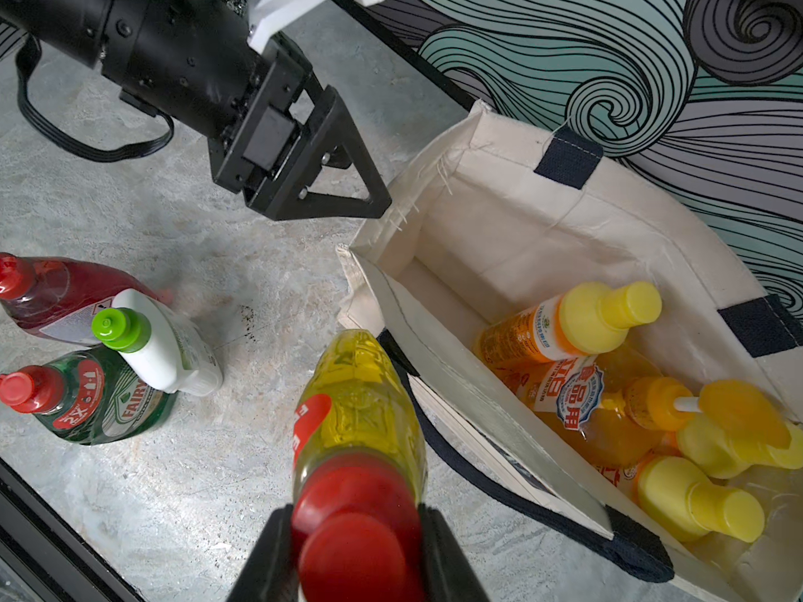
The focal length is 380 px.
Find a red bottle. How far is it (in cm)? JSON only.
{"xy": [51, 293], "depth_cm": 29.7}
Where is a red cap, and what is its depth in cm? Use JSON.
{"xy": [3, 274], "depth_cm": 26.2}
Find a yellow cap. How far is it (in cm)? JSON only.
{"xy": [727, 511], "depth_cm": 23.5}
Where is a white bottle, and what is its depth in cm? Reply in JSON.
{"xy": [140, 328], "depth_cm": 28.3}
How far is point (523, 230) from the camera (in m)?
0.34
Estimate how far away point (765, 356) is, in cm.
26.5
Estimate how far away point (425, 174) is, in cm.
29.2
